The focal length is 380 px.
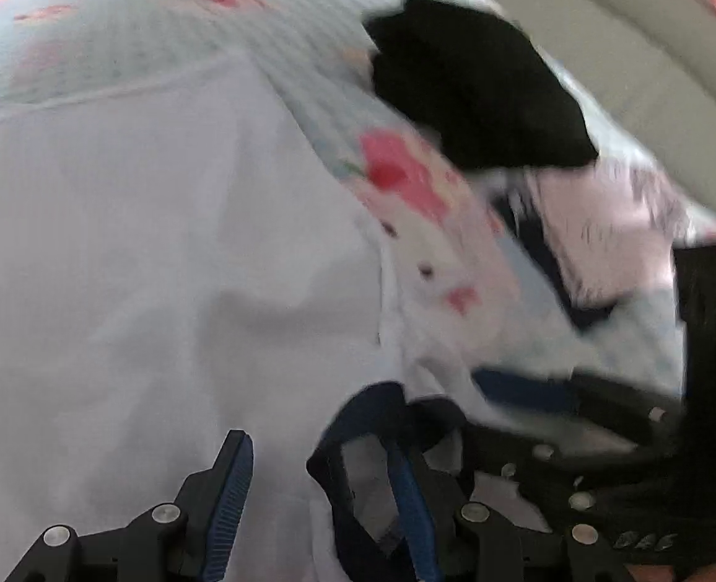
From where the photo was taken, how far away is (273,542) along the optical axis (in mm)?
110

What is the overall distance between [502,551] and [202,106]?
0.330m

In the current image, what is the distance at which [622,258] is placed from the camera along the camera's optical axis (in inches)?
11.02

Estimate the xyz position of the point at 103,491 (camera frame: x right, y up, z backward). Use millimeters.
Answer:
(-89, -69, -98)

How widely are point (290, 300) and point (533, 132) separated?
312 millimetres

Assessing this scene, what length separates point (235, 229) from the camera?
19.8 centimetres

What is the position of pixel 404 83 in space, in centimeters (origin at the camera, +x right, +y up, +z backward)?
(5.3, 22.1, -36.0)

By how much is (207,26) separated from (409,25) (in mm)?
283

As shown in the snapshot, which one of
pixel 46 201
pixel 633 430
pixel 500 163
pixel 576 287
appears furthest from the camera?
pixel 500 163

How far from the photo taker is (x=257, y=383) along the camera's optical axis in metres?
0.148

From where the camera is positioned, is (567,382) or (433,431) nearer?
(433,431)

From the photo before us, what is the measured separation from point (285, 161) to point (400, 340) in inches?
5.91

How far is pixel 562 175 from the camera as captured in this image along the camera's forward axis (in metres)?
0.309

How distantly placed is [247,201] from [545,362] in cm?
21.0

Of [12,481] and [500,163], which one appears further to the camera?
[500,163]

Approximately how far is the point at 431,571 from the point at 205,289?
5.84 inches

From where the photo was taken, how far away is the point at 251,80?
0.297 m

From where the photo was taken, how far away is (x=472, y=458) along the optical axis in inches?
4.74

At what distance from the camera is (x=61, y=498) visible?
8.9 centimetres

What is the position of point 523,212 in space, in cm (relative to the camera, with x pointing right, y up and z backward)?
(14.2, 6.9, -30.0)

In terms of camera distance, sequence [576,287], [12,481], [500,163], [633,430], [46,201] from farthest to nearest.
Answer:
[500,163] → [576,287] → [46,201] → [633,430] → [12,481]

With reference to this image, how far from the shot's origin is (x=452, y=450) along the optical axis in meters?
0.126

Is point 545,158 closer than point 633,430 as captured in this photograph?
No
